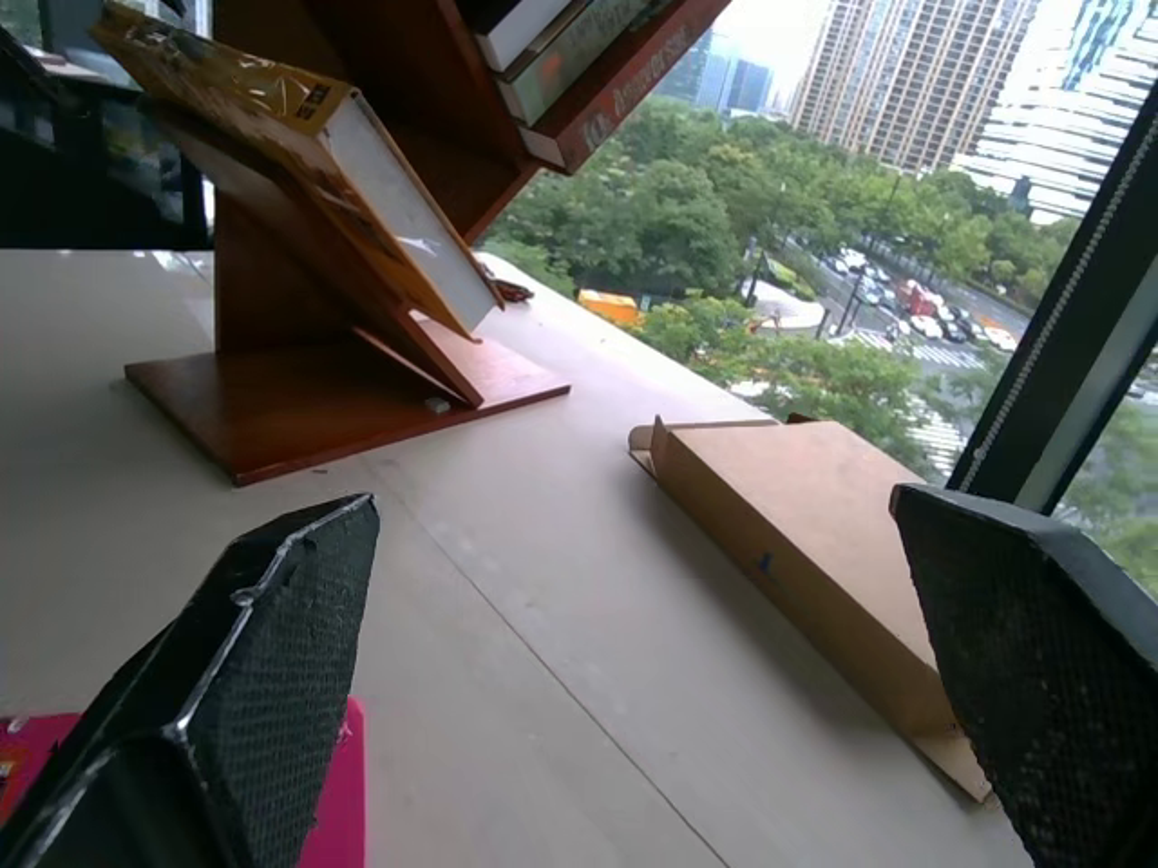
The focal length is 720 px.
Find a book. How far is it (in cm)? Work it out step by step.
Location: (645, 53)
Edge pixels: (604, 51), (646, 94)
Span in pixels = √((646 - 604)² + (94 - 51)²) = 60 px
True span ≈ 3.1 cm
Depth = focal length · true span / span in pixels = 720 · 3.1 / 60 = 37.2 cm
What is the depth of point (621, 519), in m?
0.44
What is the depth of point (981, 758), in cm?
8.0
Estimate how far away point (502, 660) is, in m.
0.31
